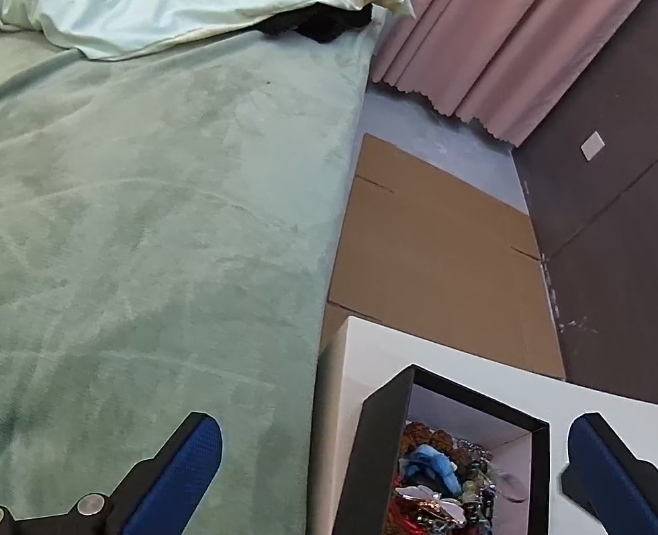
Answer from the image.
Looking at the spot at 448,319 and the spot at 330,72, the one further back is the spot at 448,319.
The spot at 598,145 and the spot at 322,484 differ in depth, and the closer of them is the spot at 322,484.
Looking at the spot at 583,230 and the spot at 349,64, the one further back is the spot at 583,230.
